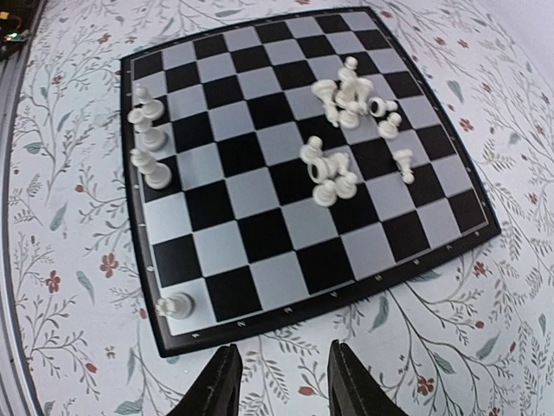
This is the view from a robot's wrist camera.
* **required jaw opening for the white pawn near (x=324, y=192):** 16 millimeters
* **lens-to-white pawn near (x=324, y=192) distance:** 197 millimeters
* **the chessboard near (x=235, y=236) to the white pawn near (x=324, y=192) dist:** 66 millimeters
